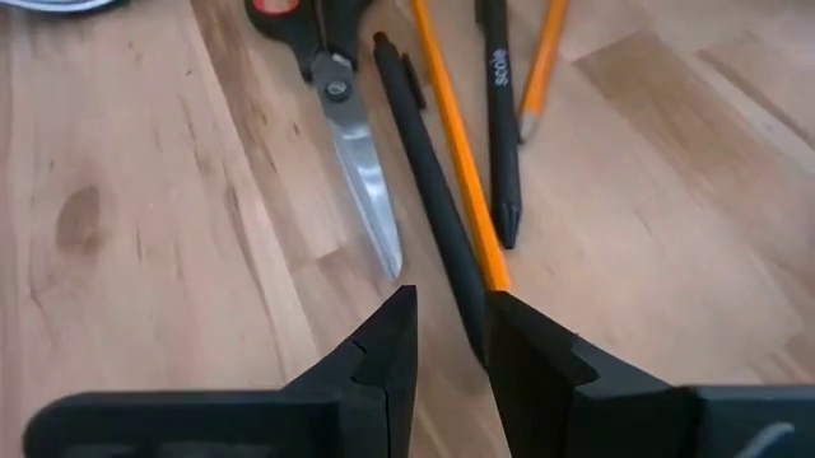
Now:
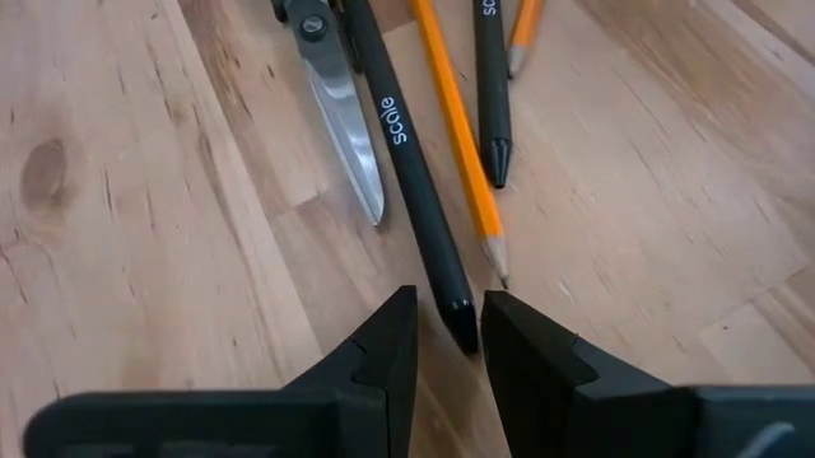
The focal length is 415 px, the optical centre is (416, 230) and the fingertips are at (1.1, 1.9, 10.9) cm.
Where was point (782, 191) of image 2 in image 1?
[777, 259]
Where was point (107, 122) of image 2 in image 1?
[140, 171]
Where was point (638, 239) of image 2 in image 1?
[644, 303]
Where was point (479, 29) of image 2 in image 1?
[491, 97]
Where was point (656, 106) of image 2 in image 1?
[656, 172]
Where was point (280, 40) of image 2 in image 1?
[306, 100]
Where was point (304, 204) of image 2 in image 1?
[326, 257]
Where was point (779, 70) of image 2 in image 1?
[771, 142]
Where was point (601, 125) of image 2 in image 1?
[605, 189]
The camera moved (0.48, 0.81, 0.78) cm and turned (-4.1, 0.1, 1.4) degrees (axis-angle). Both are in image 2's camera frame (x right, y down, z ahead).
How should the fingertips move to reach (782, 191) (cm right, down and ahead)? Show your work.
Match in image 1: (777, 259)
Lens distortion: small
Without the rotation = (777, 259) rotated by (4.1, -0.1, -1.4) degrees = (775, 220)
Shift in y = 220 - 191 = 29 px
Pixels from centre = 220 - 230 = -10 px
Depth = (focal length · move down - pixels from centre · move ahead) / shift = (415 · 0.81 - (-10) · 0.78) / 29 = (336.15 - (-7.8)) / 29 = 343.95 / 29 = 11.9 cm
Right of the camera = (x - centre x) · depth / focal length = (782 - 416) · 11.9 / 415 = 10.5 cm
Down from the camera = (y - centre y) · depth / focal length = (191 - 230) · 11.9 / 415 = -1.1 cm
Offset = (right, down, depth) - fingertips = (10.5, -1.1, 11.9) - (1.1, 1.9, 10.9) = (9.4, -3.0, 1.0) cm
Between the fingers? no
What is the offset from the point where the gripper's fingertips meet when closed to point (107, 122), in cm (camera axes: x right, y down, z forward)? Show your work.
Match in image 1: (140, 171)
Lens distortion: small
Without the rotation = (140, 171) rotated by (4.1, -0.1, -1.4) degrees = (134, 147)
Shift in x = 134 - 107 = 27 px
Pixels from centre = 134 - 416 = -282 px
Depth = (focal length · move right - pixels from centre · move ahead) / shift = (415 · 0.48 - (-282) · 0.78) / 27 = (199.2 - (-219.96)) / 27 = 419.16 / 27 = 15.5 cm
Right of the camera ≈ -11.7 cm
Down from the camera ≈ -4.1 cm
Offset = (right, down, depth) - fingertips = (-11.7, -4.1, 15.5) - (1.1, 1.9, 10.9) = (-12.8, -6.0, 4.6) cm
Between the fingers? no
